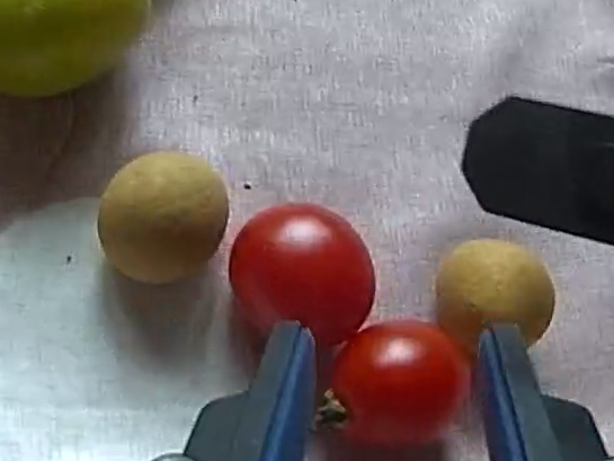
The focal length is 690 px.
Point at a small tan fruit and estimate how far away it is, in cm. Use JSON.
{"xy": [165, 210], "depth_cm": 12.2}
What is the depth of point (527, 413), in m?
0.090
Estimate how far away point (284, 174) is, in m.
0.159
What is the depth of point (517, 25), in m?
0.214
